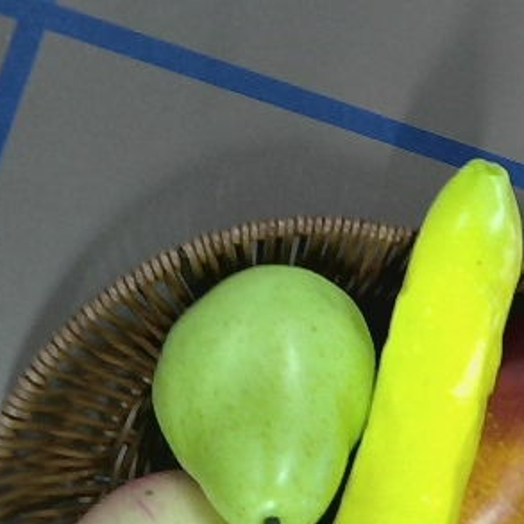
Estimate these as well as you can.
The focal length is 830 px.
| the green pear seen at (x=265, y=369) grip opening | 2.7 in |
